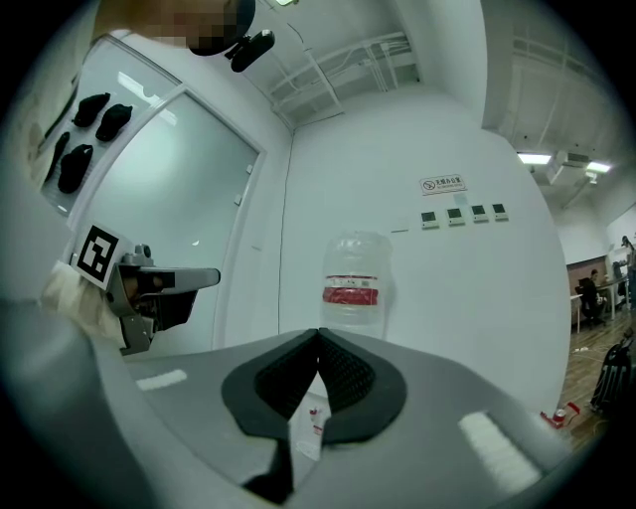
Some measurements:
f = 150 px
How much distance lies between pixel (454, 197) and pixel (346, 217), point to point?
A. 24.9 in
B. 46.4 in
A.
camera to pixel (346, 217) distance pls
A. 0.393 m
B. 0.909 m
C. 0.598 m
B.
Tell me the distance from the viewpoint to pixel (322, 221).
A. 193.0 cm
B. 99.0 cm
B.
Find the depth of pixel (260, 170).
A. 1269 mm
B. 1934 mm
A.
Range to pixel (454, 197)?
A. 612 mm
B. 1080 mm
A.
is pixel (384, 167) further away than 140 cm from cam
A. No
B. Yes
A.
